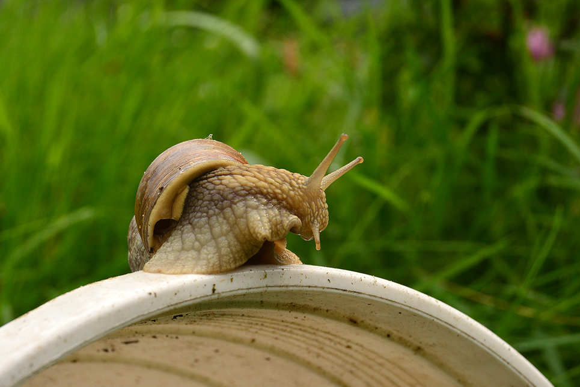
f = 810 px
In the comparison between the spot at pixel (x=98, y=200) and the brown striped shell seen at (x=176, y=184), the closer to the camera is the brown striped shell seen at (x=176, y=184).
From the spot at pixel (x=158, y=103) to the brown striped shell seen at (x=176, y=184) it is 26.7 cm.
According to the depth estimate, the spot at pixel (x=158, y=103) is 51.4 cm from the camera.
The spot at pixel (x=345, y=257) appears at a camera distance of 45.8 cm.
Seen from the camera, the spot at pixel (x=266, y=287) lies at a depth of 22.7 cm.
